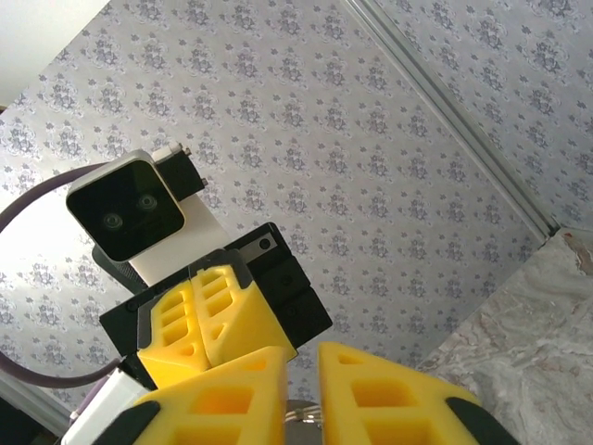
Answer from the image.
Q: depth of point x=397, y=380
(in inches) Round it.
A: 3 inches.
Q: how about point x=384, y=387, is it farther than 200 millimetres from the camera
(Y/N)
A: N.
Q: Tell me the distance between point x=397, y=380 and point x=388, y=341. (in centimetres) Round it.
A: 80 centimetres.
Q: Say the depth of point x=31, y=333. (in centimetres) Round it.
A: 73 centimetres.
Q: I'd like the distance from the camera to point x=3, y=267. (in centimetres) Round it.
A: 71 centimetres.
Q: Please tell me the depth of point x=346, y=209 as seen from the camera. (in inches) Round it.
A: 30 inches.
